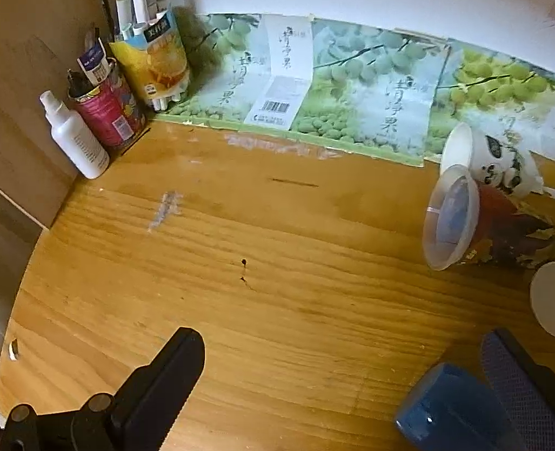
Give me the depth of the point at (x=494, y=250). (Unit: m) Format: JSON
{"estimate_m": 0.213}
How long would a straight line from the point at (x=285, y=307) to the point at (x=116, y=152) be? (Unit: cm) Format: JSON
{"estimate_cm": 29.9}
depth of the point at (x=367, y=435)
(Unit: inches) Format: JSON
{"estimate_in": 8.5}
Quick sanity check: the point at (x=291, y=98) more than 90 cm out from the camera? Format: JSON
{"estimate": false}
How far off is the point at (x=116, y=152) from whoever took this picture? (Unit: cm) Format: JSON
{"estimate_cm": 39.4}
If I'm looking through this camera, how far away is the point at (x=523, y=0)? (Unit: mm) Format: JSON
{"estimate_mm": 196}
